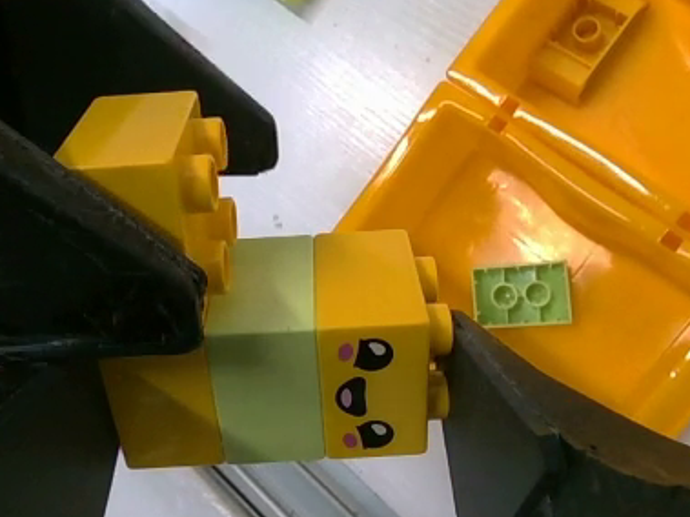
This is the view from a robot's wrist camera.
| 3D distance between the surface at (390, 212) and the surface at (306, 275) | 23.0 cm |
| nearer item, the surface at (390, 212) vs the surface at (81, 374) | the surface at (81, 374) |
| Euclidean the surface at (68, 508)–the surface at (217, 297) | 4.1 cm |
